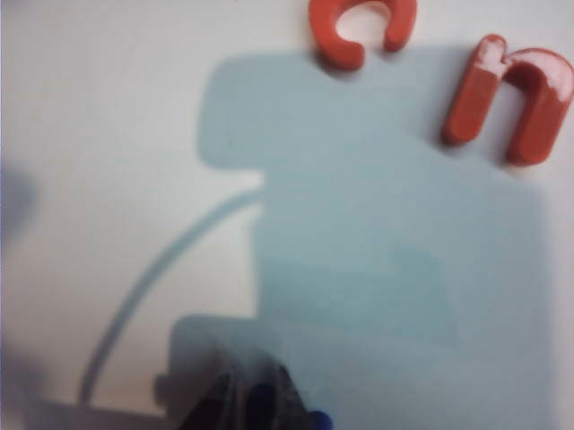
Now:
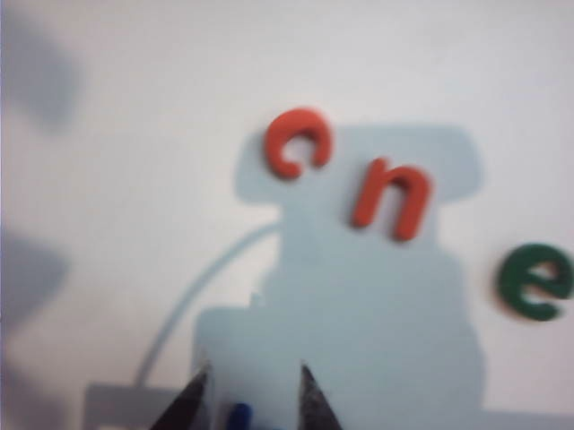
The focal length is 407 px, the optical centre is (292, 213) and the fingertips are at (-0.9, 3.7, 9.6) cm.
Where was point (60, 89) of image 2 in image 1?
out of view
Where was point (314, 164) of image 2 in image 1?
[385, 47]
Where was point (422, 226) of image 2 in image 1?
[556, 144]
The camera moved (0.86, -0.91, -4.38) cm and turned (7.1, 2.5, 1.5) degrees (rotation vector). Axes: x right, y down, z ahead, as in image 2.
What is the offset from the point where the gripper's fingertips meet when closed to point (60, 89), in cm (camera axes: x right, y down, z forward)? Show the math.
Match in image 1: out of view, so can't triangulate
Depth by eye ≈ 15.6 cm
Right of the camera = (x - centre x) × depth / focal length = (60 - 292) × 15.6 / 407 = -8.9 cm
Down from the camera = (y - centre y) × depth / focal length = (89 - 213) × 15.6 / 407 = -4.8 cm
Offset = (right, down, depth) - fingertips = (-8.9, -4.8, 15.6) - (-0.9, 3.7, 9.6) = (-8.0, -8.5, 6.0) cm
Would closing now pinch that exact spot? no
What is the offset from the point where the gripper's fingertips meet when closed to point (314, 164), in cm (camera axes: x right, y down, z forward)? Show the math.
Match in image 1: (385, 47)
Lens distortion: small
Corrected for the turn = (385, 47) rotated by (-7.1, -2.5, -1.5) degrees = (360, 102)
Parallax in y = 102 - 164 = -62 px
Pixels from centre = 102 - 213 = -111 px
Depth = (focal length × move down - pixels from centre × move ahead) / parallax = (407 × (-0.91) - (-111) × (-4.38)) / (-62) = (-370.37 - 486.18) / (-62) = -856.55 / (-62) = 13.8 cm
Right of the camera = (x - centre x) × depth / focal length = (314 - 292) × 13.8 / 407 = 0.7 cm
Down from the camera = (y - centre y) × depth / focal length = (164 - 213) × 13.8 / 407 = -1.7 cm
Offset = (right, down, depth) - fingertips = (0.7, -1.7, 13.8) - (-0.9, 3.7, 9.6) = (1.6, -5.4, 4.2) cm
Would closing now pinch that exact spot? no
